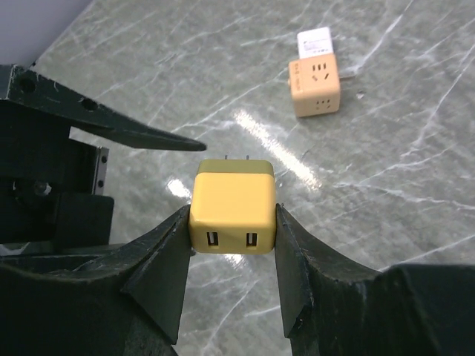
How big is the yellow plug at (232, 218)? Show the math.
Actual span ≈ 4.6 cm
Edge pixels: (232, 159), (232, 253)
Apparent span = 253 − 159 = 94 px
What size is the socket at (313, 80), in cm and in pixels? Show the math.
Actual span ≈ 7.1 cm
Edge pixels: (310, 57), (319, 113)
Apparent span = √((319 − 310)² + (113 − 57)²) = 57 px
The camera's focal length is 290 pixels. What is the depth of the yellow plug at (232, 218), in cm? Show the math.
Depth = focal length × actual span ÷ apparent span = 290 × 4.6 ÷ 94 = 14.2 cm
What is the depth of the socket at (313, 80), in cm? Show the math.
Depth = focal length × actual span ÷ apparent span = 290 × 7.1 ÷ 57 = 36.1 cm
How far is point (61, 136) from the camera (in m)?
0.195
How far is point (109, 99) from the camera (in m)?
0.499
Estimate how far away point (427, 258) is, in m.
0.331
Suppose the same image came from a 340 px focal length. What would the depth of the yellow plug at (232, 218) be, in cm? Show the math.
Depth = focal length × actual span ÷ apparent span = 340 × 4.6 ÷ 94 = 16.6 cm
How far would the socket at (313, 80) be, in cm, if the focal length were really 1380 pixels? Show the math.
Depth = focal length × actual span ÷ apparent span = 1380 × 7.1 ÷ 57 = 171.9 cm
